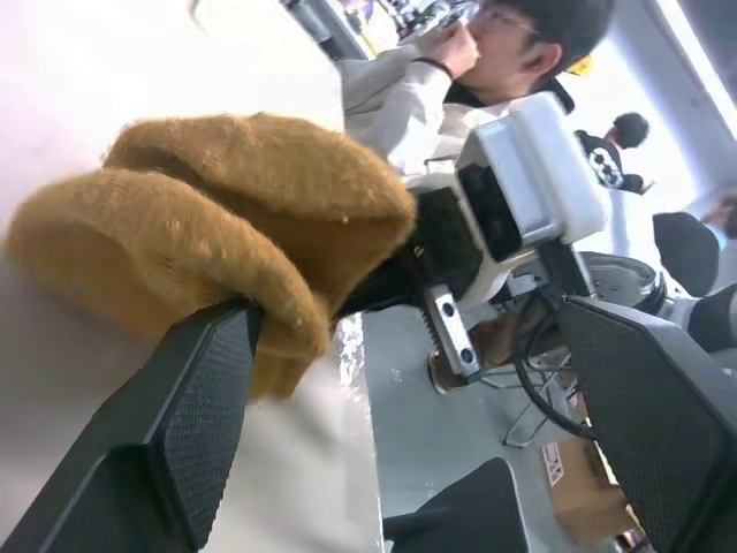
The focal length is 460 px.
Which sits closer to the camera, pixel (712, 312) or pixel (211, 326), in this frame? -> Pixel (211, 326)
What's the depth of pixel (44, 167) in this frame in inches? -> 5 inches
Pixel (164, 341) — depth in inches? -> 3 inches
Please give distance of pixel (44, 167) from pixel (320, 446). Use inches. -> 5 inches
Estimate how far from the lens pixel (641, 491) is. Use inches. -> 3 inches
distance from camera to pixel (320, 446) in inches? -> 7 inches
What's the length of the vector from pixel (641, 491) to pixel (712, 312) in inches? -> 10 inches
